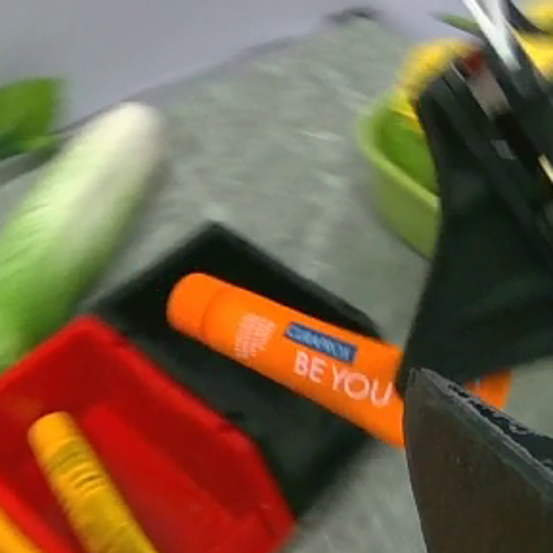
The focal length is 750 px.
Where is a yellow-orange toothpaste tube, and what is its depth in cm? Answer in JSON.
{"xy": [96, 509], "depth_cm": 43.4}
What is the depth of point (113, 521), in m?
0.43
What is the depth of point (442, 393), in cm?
12.6
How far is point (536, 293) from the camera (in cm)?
24.9
